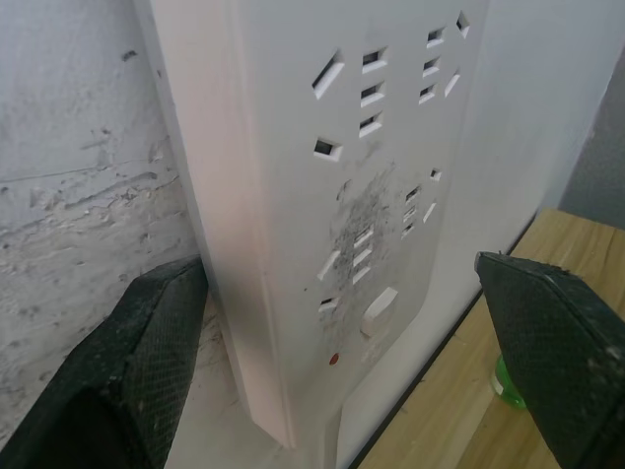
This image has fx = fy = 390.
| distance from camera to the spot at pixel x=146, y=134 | 9.0 centimetres |
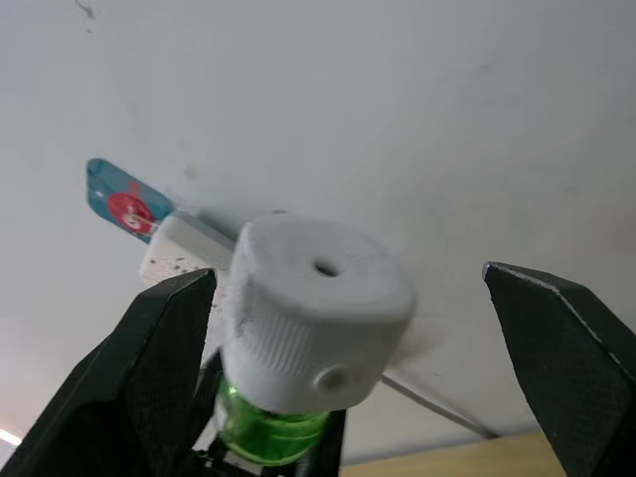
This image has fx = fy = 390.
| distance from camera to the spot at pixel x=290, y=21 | 18.6 centimetres |
